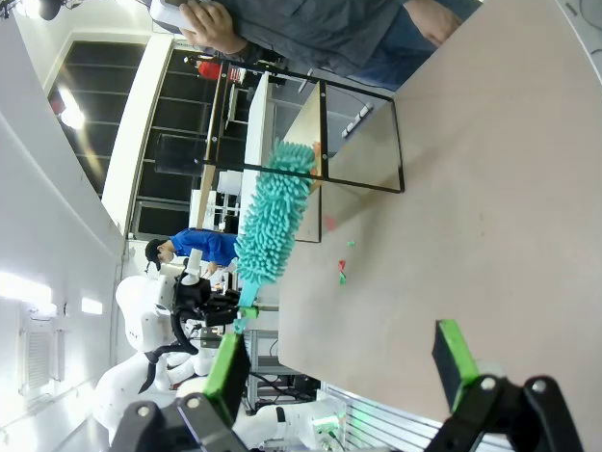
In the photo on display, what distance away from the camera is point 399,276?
60.3 cm

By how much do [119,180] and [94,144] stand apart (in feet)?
2.52

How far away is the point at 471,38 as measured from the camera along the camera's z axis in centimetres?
45.4

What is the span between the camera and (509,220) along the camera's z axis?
383 millimetres

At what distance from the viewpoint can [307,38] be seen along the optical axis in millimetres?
670

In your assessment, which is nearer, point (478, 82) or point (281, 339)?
point (478, 82)

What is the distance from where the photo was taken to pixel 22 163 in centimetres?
184.0

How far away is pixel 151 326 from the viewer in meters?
0.65

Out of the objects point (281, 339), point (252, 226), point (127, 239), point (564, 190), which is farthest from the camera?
point (127, 239)

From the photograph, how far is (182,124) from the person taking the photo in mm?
5395

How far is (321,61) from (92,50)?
6.25 m

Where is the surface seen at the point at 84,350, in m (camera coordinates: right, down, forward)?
(-2.512, 1.426, 3.361)

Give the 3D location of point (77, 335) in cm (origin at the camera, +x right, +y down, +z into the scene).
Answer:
(-242.1, 117.5, 314.6)

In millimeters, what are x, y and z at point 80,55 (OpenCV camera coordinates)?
(-3879, -3067, 4852)

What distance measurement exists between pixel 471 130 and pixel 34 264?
294.9 centimetres

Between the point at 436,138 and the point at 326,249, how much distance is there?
47.5 centimetres

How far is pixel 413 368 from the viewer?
0.52 metres

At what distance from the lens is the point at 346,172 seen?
868 mm

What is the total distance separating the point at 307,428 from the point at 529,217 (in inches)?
34.58

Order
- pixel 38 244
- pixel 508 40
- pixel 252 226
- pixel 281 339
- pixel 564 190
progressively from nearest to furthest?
pixel 564 190 < pixel 508 40 < pixel 252 226 < pixel 281 339 < pixel 38 244

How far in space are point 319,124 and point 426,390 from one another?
45.9cm

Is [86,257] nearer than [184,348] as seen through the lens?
No

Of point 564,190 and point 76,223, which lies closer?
point 564,190
